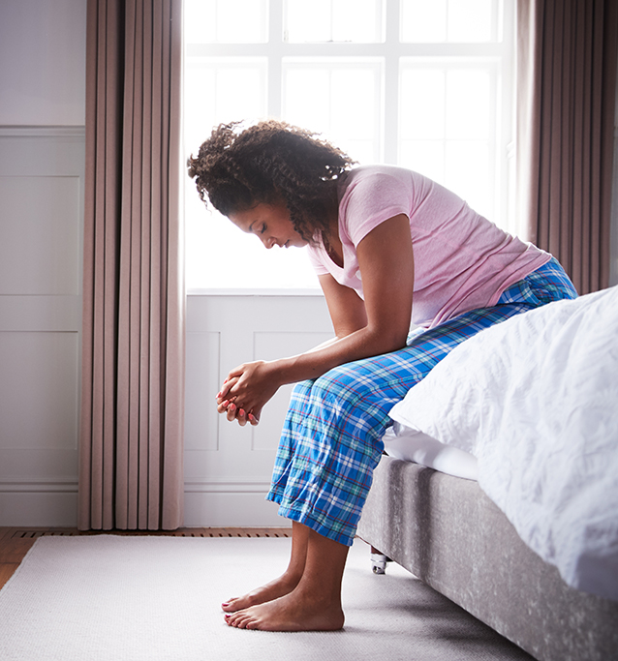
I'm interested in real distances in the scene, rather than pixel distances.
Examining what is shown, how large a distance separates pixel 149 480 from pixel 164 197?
1.09 m

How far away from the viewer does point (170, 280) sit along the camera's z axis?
2.44 meters

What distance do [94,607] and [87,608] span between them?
0.05ft

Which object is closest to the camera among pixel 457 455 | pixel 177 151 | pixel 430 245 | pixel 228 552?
pixel 457 455

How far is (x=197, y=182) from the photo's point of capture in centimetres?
142

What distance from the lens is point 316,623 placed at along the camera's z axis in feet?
3.74

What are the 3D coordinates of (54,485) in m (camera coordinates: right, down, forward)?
(-1.02, 0.62, 2.54)

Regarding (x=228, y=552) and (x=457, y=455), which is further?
(x=228, y=552)

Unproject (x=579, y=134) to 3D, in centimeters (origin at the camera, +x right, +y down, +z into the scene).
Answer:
(108, -78, 253)

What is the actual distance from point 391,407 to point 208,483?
63.6 inches

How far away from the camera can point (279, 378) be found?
1261 millimetres

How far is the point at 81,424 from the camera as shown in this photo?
2420 millimetres

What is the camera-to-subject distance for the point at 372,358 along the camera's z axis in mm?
1221

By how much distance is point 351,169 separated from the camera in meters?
1.38

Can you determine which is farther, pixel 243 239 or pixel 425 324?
pixel 243 239

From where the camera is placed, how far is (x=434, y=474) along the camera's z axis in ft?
3.52

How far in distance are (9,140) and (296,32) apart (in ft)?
4.28

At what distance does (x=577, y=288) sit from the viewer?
2.50m

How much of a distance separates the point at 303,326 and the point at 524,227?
3.16 ft

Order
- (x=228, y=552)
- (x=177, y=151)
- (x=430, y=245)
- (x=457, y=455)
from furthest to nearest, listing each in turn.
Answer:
(x=177, y=151) → (x=228, y=552) → (x=430, y=245) → (x=457, y=455)

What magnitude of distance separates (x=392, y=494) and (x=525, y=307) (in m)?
0.48

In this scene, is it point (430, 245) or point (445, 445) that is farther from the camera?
point (430, 245)

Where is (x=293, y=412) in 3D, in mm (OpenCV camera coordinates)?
(-32, 167, 1290)
